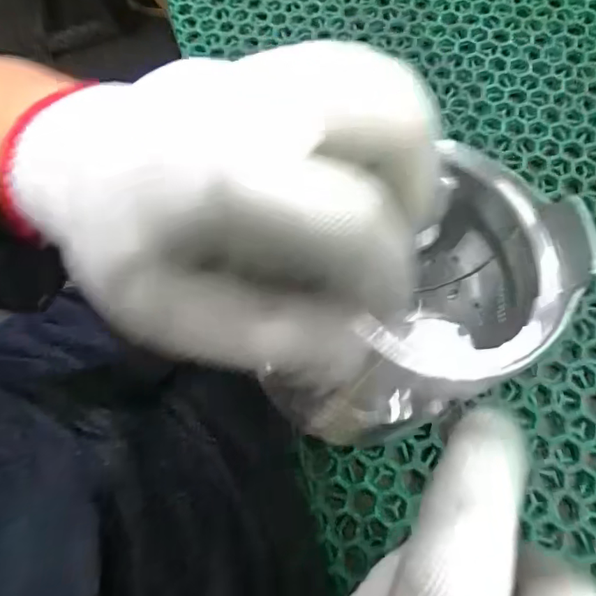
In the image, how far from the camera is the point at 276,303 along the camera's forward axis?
116 mm

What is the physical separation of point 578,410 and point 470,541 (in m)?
0.119

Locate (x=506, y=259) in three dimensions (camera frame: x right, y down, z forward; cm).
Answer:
(7.3, -1.4, 16.6)

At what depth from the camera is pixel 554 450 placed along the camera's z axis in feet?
0.665

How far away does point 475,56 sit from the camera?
0.855ft

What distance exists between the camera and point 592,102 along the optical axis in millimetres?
240

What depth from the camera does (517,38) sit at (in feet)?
0.850

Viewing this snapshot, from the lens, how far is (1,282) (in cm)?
22.6

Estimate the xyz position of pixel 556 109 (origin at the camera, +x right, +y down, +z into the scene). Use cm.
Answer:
(13.9, -10.1, 24.3)

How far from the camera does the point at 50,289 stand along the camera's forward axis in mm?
233

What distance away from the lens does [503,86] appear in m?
0.251

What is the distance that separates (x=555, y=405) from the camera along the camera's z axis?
20.7cm

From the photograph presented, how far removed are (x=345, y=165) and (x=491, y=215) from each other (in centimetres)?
8.4

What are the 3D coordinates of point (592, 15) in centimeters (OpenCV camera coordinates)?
(17.2, -16.5, 25.4)
